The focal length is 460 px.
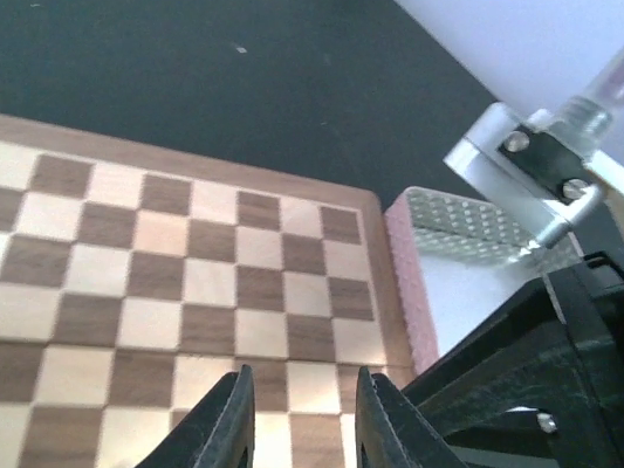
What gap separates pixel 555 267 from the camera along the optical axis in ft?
1.328

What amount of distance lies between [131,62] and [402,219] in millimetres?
254

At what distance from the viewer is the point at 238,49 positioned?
1.448ft

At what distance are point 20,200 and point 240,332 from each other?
0.142 m

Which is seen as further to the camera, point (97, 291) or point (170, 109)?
point (170, 109)

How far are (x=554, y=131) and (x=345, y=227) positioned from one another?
220 mm

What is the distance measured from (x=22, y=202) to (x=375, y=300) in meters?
0.218

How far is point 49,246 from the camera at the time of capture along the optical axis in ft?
0.791

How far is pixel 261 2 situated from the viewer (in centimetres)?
50.9

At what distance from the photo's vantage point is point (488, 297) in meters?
0.380

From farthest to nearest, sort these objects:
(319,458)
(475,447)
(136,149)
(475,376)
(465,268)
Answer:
(465,268), (136,149), (319,458), (475,447), (475,376)

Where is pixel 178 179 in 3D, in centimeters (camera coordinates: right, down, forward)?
(-8.7, -3.6, 29.9)

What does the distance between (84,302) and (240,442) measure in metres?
0.185

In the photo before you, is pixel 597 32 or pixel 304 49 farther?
pixel 597 32

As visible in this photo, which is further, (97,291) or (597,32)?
(597,32)

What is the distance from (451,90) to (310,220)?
0.333 metres

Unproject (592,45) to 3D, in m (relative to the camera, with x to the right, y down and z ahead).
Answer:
(0.334, -0.225, 0.547)

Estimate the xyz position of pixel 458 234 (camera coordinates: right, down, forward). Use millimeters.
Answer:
(129, 1, 408)

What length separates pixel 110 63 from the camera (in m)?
0.366

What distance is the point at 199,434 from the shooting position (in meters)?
0.064

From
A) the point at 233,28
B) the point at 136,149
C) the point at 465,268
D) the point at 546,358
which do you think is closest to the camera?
the point at 546,358

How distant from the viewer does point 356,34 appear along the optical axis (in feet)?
1.801

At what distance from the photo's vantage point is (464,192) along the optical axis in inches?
17.83
